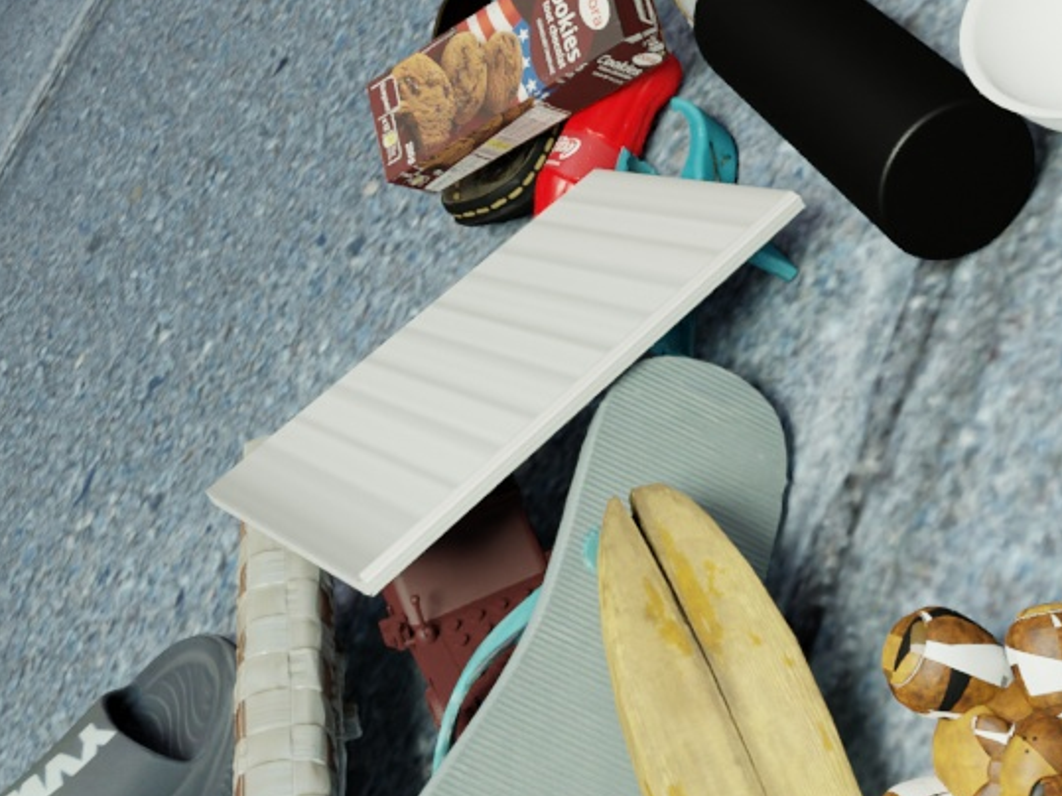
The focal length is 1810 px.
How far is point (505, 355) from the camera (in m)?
0.670
